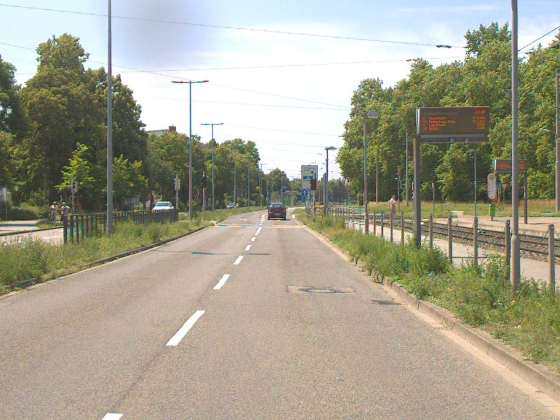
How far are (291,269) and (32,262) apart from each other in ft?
22.0

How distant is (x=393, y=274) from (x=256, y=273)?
4.29 metres

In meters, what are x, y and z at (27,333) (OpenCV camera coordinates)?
(-2.95, 1.38, 10.02)

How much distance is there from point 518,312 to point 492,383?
9.47 ft

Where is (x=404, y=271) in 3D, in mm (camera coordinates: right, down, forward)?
(2332, 1097, 15754)

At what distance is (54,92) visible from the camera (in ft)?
261

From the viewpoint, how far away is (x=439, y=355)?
8.63 m

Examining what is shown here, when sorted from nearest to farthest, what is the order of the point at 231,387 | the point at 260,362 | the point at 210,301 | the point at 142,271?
the point at 231,387 < the point at 260,362 < the point at 210,301 < the point at 142,271

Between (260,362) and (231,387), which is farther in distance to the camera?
(260,362)

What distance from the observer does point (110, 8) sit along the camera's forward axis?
27202 mm

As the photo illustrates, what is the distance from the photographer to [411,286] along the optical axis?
14180 millimetres

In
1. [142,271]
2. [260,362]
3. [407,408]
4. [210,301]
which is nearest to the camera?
[407,408]

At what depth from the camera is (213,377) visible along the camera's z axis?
24.7 ft

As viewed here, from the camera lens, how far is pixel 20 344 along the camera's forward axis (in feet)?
30.5

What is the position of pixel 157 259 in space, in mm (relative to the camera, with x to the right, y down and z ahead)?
(-3404, 1308, 23715)

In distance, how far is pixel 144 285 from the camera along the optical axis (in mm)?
16109

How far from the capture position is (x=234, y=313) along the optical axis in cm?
1209

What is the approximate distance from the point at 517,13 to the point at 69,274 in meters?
10.7

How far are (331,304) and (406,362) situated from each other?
5.16 meters

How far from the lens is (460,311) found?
35.3 feet

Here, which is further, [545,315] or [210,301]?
[210,301]

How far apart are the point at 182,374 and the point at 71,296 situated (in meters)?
7.11

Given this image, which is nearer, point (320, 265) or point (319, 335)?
point (319, 335)
